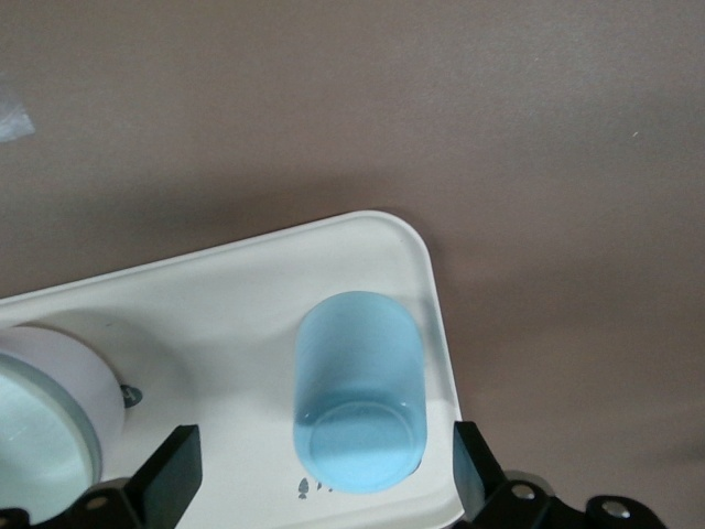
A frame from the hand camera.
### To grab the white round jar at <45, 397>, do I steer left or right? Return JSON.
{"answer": "left"}

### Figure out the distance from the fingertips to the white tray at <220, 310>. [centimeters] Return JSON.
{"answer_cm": 11.4}

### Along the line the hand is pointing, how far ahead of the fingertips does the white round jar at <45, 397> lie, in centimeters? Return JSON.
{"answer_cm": 3.2}

